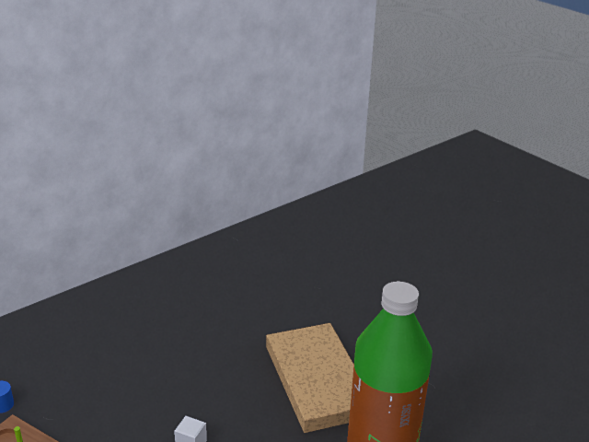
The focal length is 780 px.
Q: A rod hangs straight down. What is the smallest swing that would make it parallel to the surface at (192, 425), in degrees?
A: about 90°
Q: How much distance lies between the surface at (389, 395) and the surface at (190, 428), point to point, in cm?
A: about 20.7 cm
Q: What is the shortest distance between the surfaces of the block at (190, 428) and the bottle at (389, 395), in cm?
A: about 13.9 cm
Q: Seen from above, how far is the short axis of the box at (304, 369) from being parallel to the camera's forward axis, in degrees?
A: about 72°
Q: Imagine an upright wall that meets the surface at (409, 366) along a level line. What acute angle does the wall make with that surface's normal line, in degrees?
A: about 63°
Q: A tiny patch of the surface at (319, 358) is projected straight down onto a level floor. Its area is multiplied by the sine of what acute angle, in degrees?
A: about 90°
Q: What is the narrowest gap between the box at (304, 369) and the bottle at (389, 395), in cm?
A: about 2.1 cm
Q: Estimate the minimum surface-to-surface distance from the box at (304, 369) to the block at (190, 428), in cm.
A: about 9.6 cm
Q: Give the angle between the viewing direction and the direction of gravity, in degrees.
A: about 58°
